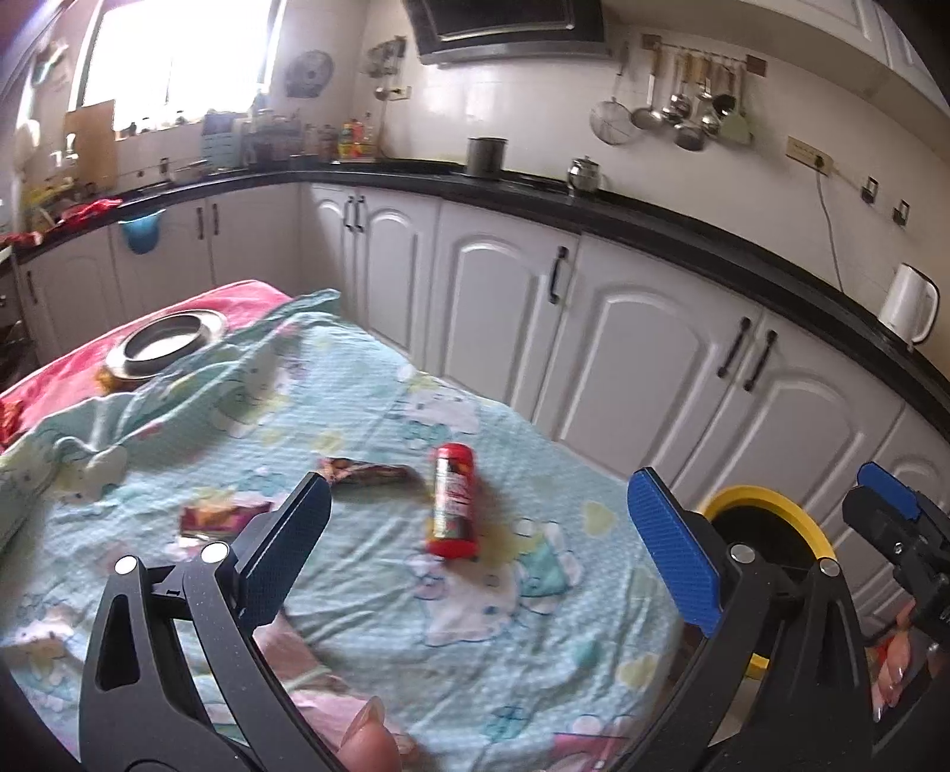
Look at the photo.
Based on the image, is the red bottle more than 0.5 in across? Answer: yes
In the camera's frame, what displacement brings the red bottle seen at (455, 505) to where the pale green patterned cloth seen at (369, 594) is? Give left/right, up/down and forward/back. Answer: left: 2.1 in, down: 2.0 in, back: 1.8 in
